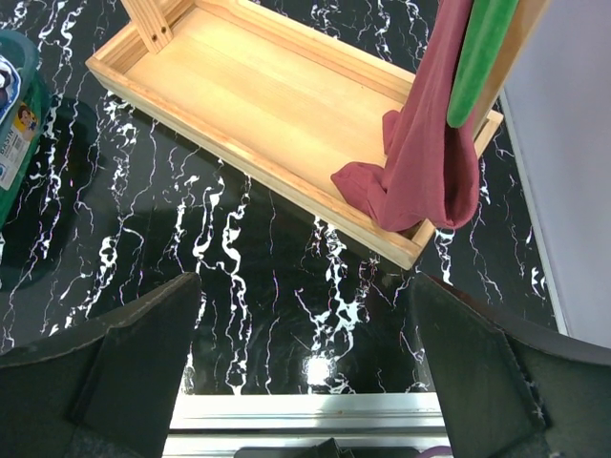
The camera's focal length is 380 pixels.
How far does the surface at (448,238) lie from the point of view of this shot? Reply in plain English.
In camera coordinates, the surface at (448,238) has a depth of 48.3 cm.
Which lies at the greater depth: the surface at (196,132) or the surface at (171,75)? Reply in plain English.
Between the surface at (196,132) and the surface at (171,75), the greater distance from the camera belongs to the surface at (171,75).
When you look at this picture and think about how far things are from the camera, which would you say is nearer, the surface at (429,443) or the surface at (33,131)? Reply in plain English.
Out of the surface at (429,443) and the surface at (33,131), closest to the camera is the surface at (429,443).
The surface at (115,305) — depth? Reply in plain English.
The surface at (115,305) sits 47.6 cm from the camera.
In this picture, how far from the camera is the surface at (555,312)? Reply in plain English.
The distance from the camera to the surface at (555,312) is 44.0 cm.
